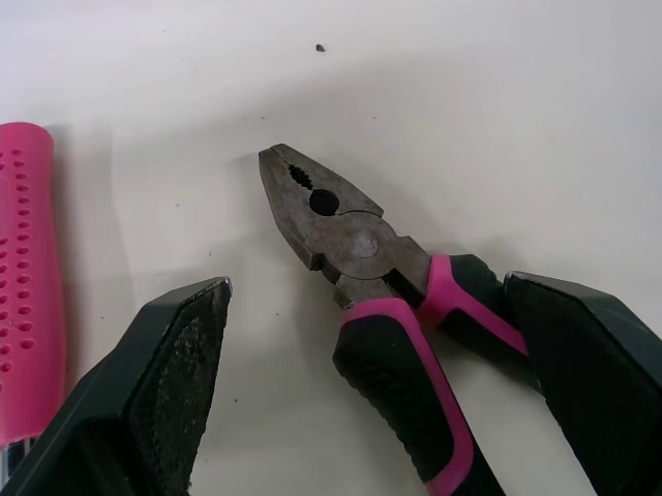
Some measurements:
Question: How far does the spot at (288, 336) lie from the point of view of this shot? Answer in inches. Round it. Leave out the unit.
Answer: 4

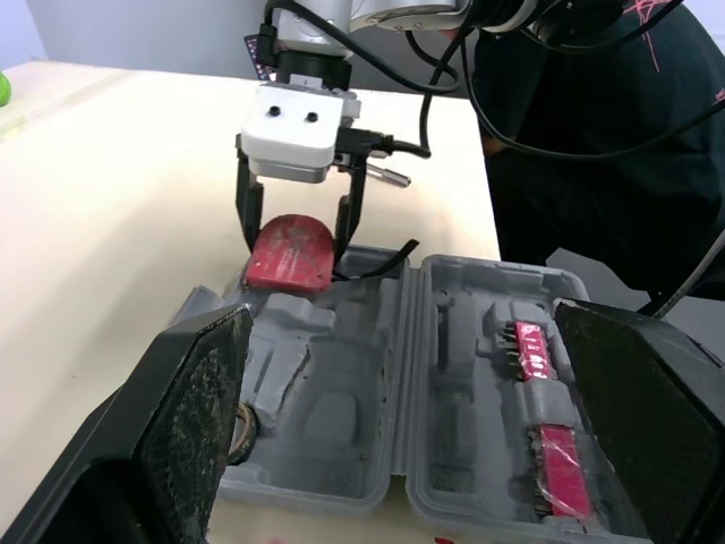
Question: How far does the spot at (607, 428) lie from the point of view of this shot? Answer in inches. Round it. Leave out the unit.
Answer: 3

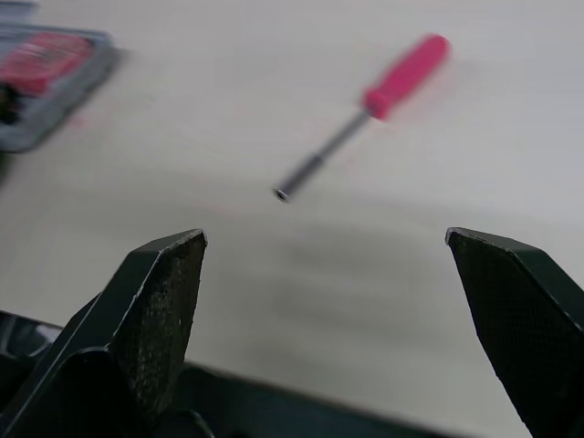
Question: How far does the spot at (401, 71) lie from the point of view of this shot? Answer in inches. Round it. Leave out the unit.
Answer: 9

